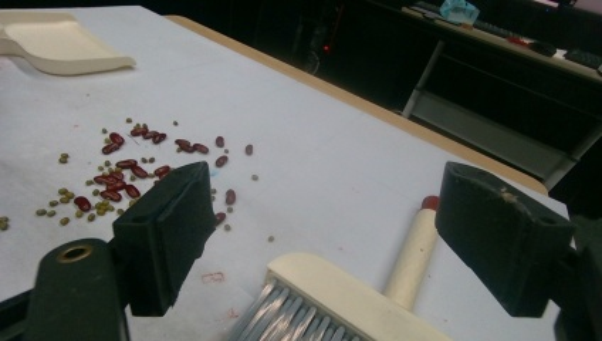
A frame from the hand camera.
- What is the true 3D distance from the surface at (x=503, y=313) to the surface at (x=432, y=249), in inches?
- 2.6 in
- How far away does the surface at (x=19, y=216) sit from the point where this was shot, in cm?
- 20.3 cm
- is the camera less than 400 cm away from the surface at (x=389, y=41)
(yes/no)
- Yes
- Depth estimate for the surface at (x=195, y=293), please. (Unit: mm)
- 191 mm
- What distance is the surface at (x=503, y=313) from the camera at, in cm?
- 23.6 cm
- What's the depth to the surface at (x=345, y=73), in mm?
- 1980 mm
